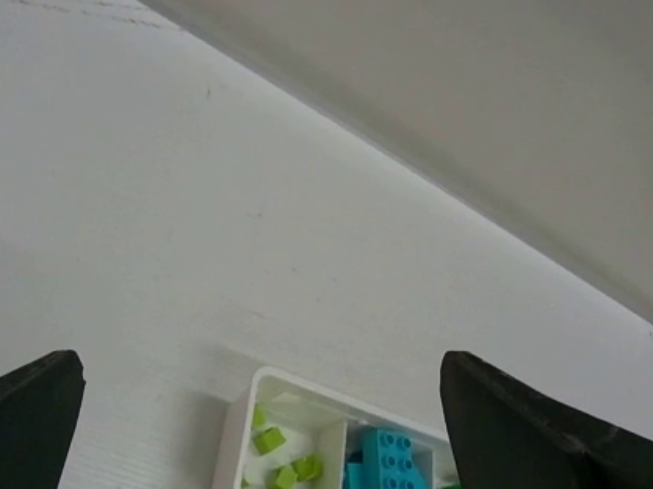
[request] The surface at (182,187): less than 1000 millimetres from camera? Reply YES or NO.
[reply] YES.
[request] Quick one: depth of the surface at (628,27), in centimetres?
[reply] Approximately 58.8 centimetres.
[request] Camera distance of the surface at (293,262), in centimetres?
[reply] Approximately 55.3 centimetres.
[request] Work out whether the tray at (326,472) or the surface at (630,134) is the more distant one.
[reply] The surface at (630,134).
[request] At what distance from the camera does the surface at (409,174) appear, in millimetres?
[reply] Approximately 722 millimetres.
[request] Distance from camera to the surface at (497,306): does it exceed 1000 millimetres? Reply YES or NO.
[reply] NO.
